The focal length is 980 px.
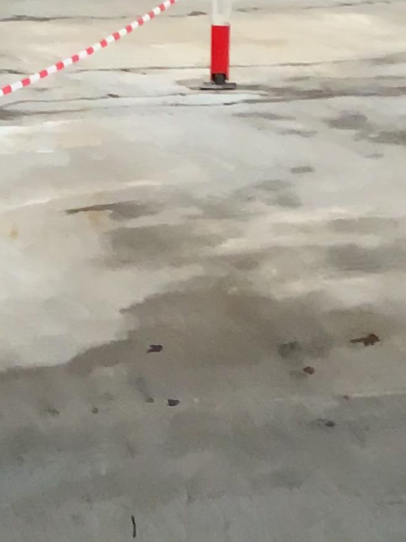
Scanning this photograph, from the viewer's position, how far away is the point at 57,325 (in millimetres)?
3667

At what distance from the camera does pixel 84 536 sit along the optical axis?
2.45 meters

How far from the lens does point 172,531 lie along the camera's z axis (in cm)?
246

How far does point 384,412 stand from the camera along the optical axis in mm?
2988

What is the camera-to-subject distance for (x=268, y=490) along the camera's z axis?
2.61 metres

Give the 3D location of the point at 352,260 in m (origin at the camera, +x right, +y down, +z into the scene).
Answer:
(0.65, -0.05, 4.24)

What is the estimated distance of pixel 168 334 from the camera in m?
3.57

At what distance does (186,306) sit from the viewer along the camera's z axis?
3.80m

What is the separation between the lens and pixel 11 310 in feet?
12.5

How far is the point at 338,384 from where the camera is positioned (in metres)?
3.17
